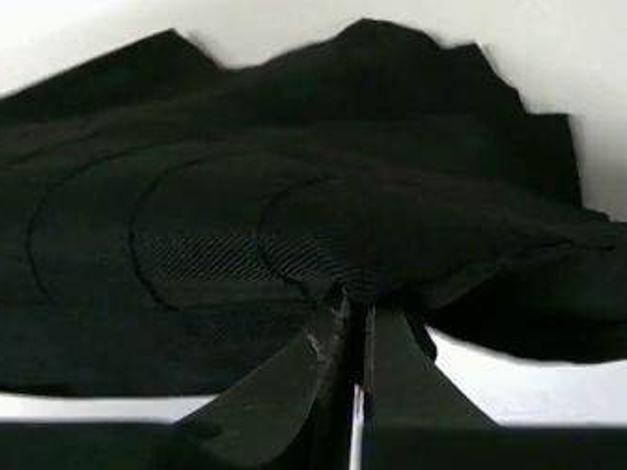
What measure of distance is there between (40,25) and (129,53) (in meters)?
0.132

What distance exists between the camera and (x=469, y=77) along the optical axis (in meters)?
0.451

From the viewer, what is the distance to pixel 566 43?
42.9cm

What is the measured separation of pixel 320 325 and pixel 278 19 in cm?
44.6

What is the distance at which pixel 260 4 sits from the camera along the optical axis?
0.538 m

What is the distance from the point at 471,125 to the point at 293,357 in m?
0.353

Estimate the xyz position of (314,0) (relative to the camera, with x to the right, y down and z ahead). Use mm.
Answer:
(1, -166, 515)

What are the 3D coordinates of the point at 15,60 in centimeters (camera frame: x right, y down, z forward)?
(-25.8, -15.3, 66.2)

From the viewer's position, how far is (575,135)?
1.397 ft

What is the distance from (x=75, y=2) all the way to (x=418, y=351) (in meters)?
0.604

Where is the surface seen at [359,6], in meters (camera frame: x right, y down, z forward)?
(0.032, -0.158, 0.498)

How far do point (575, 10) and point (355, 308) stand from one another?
0.366 m

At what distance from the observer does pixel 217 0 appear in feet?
1.826

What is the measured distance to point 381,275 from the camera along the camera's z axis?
0.161 metres

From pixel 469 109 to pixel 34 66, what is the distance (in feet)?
1.315

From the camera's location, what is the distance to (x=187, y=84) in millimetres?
538

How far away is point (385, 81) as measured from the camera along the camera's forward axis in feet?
1.498

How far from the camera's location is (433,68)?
0.459 metres
